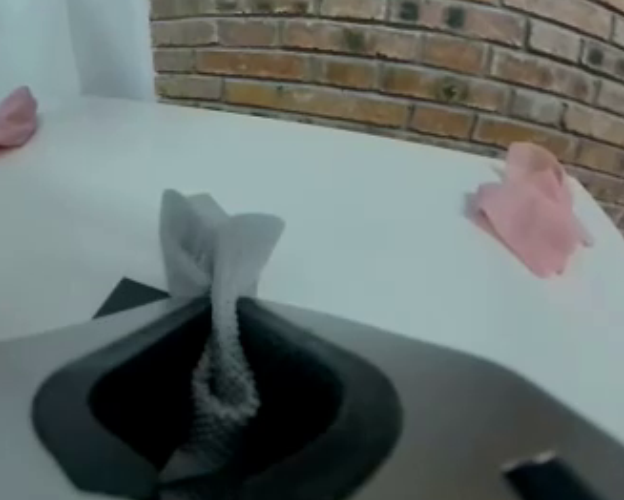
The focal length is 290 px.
Q: What's the depth of point x=281, y=25 in this frame?
[a] 0.633m
[b] 0.397m
A: [b] 0.397m
Q: What's the range from the camera to point x=371, y=193?
[a] 0.234m
[b] 0.161m
A: [a] 0.234m
Q: In this picture, how far from the camera is point x=281, y=281?
[a] 0.054m
[b] 0.031m
[c] 0.094m
[d] 0.163m
A: [d] 0.163m
Q: How much distance separates the camera from point x=355, y=157?
[a] 0.274m
[b] 0.168m
[c] 0.447m
A: [a] 0.274m
Q: distance camera point x=340, y=60
[a] 0.433m
[b] 0.224m
A: [a] 0.433m
Q: What's the camera depth reading for point x=415, y=155?
[a] 0.163m
[b] 0.293m
A: [b] 0.293m
Q: Camera distance of point x=69, y=138?
[a] 0.457m
[b] 0.227m
A: [b] 0.227m
Q: Now find how far point x=69, y=138 is from point x=281, y=25.
[a] 0.230m
[b] 1.160m
[c] 0.395m
[d] 0.677m
A: [c] 0.395m
